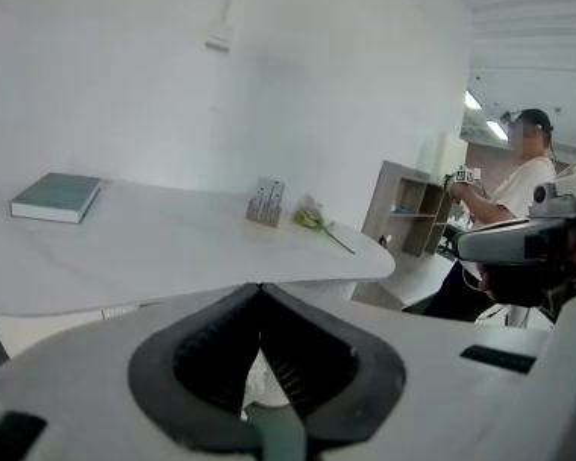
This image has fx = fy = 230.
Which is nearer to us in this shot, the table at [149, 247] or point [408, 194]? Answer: the table at [149, 247]
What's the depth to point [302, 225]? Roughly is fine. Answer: around 783 millimeters
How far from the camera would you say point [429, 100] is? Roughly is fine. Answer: around 1264 millimeters
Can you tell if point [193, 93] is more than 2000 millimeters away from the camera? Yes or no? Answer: no
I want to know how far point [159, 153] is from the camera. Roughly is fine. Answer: around 690 millimeters
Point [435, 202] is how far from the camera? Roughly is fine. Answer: around 1543 millimeters
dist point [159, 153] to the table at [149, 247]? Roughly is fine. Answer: around 438 millimeters
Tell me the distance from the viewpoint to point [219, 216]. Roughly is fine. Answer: around 666 millimeters
